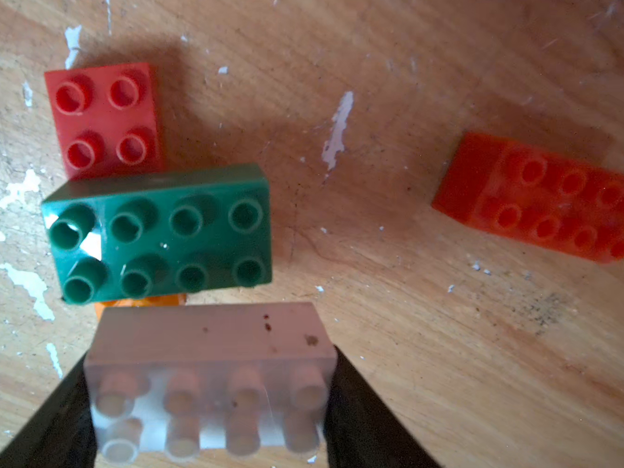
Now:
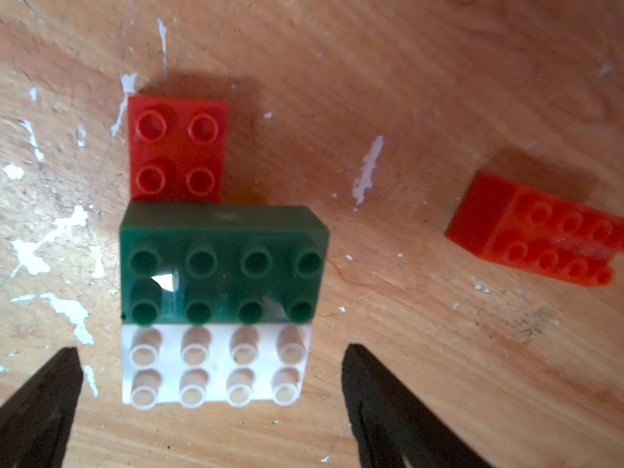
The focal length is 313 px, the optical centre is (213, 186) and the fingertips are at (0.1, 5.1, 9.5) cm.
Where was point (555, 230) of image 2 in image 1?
[553, 191]
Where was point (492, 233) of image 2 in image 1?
[479, 196]
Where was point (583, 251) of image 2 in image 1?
[591, 216]
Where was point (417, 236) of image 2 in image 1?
[399, 206]
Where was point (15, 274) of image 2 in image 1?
out of view
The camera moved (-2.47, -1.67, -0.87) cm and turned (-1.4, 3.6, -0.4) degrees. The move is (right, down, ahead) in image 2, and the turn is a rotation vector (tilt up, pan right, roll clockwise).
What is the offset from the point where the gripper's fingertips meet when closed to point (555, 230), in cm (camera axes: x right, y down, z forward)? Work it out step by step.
Same point in image 1: (553, 191)
Lens distortion: small, but non-square pixels can throw off triangulation
Depth ≈ 12.6 cm
Right of the camera = (x - centre x) · depth / focal length = (555 - 213) · 12.6 / 313 = 13.8 cm
Down from the camera = (y - centre y) · depth / focal length = (230 - 186) · 12.6 / 313 = 1.8 cm
Offset = (right, down, depth) - fingertips = (13.8, 1.8, 12.6) - (0.1, 5.1, 9.5) = (13.7, -3.3, 3.1) cm
If I closed now, would that point be between the fingertips? no
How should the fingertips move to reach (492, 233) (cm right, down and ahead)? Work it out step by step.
Same point in image 1: (479, 196)
Lens distortion: small
Without the rotation = (479, 196) rotated by (1.4, -3.6, 0.4) degrees = (447, 190)
Disparity in x = 447 - 492 = -45 px
Pixels from centre = 447 - 213 = 234 px
Depth = (focal length · move right - pixels from centre · move ahead) / disparity = (313 · (-2.47) - 234 · (-0.87)) / (-45) = (-773.11 - (-203.58)) / (-45) = -569.53 / (-45) = 12.7 cm
Right of the camera = (x - centre x) · depth / focal length = (492 - 213) · 12.7 / 313 = 11.3 cm
Down from the camera = (y - centre y) · depth / focal length = (233 - 186) · 12.7 / 313 = 1.9 cm
Offset = (right, down, depth) - fingertips = (11.3, 1.9, 12.7) - (0.1, 5.1, 9.5) = (11.2, -3.2, 3.2) cm
If I closed now, would that point be between the fingertips? no
